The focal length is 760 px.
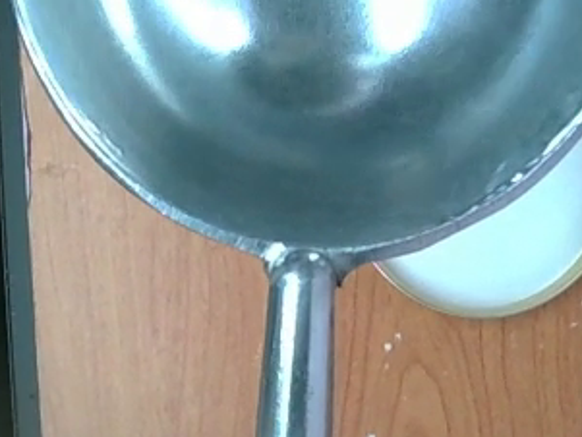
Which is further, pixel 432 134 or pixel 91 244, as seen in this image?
pixel 91 244

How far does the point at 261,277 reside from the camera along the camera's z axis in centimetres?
26.0

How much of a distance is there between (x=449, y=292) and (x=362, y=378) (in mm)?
41

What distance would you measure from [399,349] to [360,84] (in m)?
0.175

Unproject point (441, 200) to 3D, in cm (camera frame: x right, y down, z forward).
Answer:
(1.6, -0.2, 7.9)

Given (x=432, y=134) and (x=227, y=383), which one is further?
(x=227, y=383)

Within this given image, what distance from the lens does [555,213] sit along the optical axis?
0.248m

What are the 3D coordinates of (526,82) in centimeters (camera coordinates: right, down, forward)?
(2.5, -1.5, 8.4)

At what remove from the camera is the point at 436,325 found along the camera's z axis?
253mm

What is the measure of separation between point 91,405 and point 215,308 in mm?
57

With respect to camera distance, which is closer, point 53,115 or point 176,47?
point 176,47

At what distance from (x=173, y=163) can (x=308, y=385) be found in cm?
2.8

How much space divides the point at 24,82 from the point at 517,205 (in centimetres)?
17.4

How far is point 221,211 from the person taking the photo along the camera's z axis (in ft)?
0.257

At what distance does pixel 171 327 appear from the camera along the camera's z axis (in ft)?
0.855

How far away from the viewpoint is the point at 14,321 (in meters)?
0.277

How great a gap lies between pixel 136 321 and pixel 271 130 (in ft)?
0.613

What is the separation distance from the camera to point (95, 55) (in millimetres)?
88

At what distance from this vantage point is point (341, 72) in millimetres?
93

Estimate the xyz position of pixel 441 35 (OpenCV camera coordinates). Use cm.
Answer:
(1.8, -2.1, 9.2)

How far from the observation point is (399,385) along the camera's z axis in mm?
254
